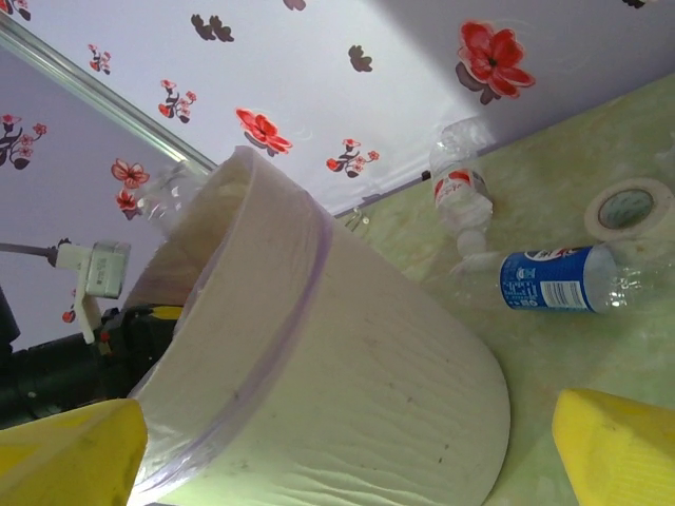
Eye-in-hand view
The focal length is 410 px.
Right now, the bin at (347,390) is 0.17 m from the gripper tips.
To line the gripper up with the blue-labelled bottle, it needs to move 0.18 m to the right.
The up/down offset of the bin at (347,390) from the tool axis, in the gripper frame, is 0.11 m down.
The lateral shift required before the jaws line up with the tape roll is 0.25 m to the right.
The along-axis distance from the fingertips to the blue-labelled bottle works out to 0.23 m.
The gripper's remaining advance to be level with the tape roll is 0.27 m.
